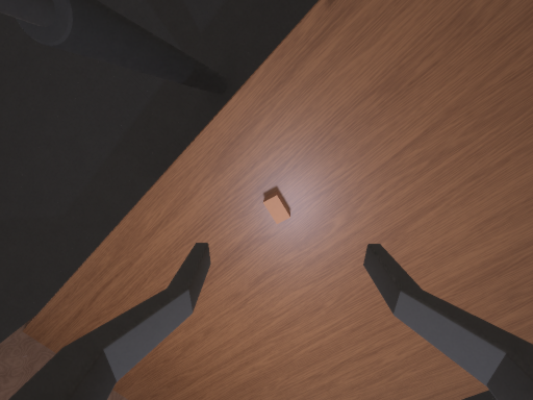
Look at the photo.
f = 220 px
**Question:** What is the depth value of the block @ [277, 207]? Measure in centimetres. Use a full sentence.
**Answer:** The camera sees the block @ [277, 207] at a depth of 37.7 centimetres.

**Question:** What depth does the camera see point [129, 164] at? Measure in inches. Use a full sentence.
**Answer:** Relative to the camera, point [129, 164] sits at a depth of 50.7 inches.

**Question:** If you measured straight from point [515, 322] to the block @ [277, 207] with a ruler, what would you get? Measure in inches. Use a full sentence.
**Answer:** Taking depth into account, point [515, 322] and the block @ [277, 207] are 21.0 inches apart.

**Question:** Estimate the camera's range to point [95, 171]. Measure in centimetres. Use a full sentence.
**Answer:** Relative to the camera, point [95, 171] sits at a depth of 132.0 centimetres.

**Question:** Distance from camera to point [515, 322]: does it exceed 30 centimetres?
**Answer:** Yes

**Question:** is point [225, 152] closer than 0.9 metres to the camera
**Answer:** Yes

